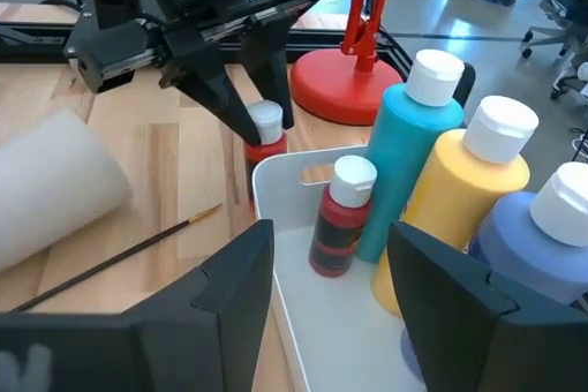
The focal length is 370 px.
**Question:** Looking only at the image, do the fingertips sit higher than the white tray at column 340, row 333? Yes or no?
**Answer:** Yes

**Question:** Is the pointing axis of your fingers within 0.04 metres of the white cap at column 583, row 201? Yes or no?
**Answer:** No

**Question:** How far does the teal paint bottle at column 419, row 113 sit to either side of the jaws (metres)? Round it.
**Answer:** Right: 0.06 metres

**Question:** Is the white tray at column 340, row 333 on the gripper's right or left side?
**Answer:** Right

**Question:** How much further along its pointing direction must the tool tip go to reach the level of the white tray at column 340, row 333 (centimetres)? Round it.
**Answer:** ~11 centimetres

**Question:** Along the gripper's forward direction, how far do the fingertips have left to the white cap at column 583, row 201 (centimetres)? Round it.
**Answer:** ~3 centimetres

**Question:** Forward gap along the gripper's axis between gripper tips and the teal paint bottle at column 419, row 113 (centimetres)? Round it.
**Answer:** ~12 centimetres

